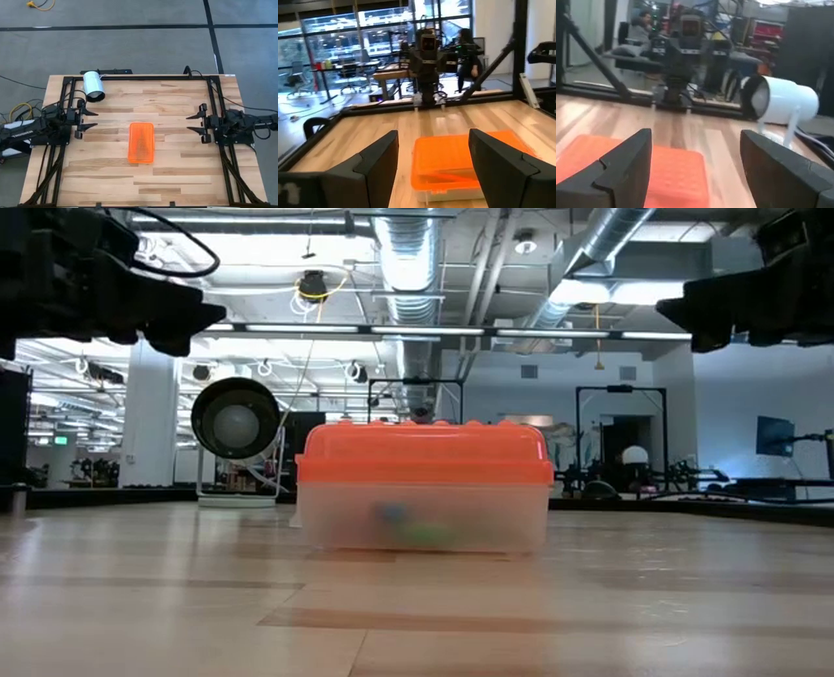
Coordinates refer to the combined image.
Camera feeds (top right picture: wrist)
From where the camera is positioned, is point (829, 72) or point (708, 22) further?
point (829, 72)

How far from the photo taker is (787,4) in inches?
182.85

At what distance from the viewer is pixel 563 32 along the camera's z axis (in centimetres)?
68.0

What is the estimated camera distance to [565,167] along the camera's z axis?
0.991ft

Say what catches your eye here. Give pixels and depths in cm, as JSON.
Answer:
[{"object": "box", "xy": [675, 180], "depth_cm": 31.9}]

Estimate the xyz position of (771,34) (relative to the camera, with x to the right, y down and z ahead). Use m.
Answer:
(1.410, -1.310, 4.791)

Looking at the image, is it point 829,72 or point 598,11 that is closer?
point 829,72

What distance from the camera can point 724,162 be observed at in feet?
1.714

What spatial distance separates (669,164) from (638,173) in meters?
0.279

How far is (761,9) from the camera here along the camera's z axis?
472.8 centimetres

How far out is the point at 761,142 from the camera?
0.305 ft

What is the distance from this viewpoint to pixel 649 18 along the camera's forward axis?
4511 millimetres

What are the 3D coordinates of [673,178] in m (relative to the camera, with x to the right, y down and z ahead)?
(-0.029, 0.095, 0.323)

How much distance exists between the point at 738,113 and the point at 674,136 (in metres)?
0.277

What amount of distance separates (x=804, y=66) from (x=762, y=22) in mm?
1178

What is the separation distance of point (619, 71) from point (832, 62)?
3583 millimetres

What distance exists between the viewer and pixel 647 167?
9.6 cm

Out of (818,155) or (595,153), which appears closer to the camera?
(595,153)
